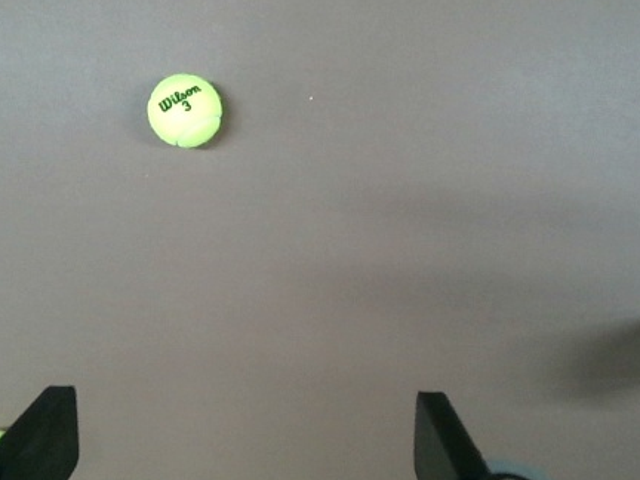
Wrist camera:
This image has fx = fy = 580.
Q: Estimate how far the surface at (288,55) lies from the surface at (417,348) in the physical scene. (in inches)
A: The distance from the surface at (417,348) to the surface at (288,55) is 13.2 inches.
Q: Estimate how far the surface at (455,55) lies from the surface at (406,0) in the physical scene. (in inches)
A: The distance from the surface at (406,0) to the surface at (455,55) is 2.9 inches.
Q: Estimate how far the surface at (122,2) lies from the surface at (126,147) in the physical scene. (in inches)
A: The distance from the surface at (126,147) to the surface at (122,2) is 5.6 inches.
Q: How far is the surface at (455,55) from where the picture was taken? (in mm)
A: Measured from the camera, the surface at (455,55) is 573 millimeters away.
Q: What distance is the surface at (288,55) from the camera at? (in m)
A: The surface at (288,55) is at a depth of 0.561 meters.
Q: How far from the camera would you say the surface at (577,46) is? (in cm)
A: The camera is separated from the surface at (577,46) by 58.1 centimeters.
